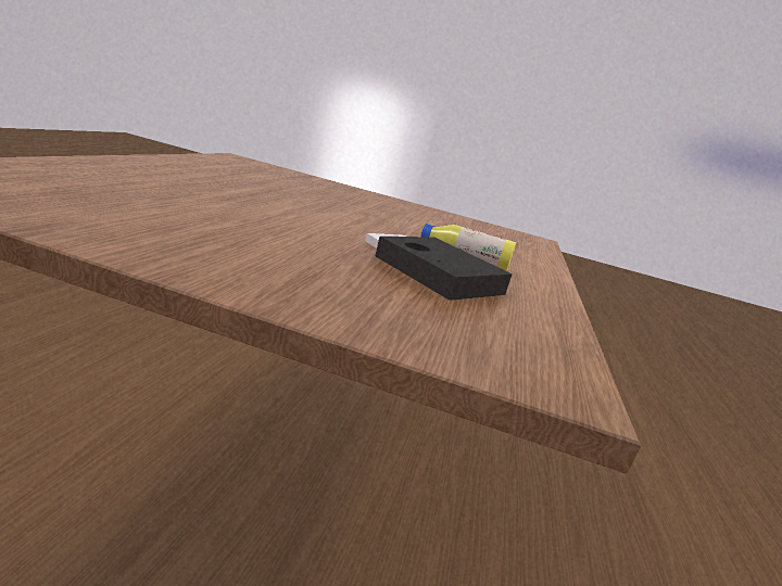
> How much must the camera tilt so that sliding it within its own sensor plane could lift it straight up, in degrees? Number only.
20
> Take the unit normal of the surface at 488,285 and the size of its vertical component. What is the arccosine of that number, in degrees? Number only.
90
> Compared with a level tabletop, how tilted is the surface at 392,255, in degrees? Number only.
90
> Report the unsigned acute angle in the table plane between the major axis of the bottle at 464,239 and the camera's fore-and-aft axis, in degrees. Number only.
76
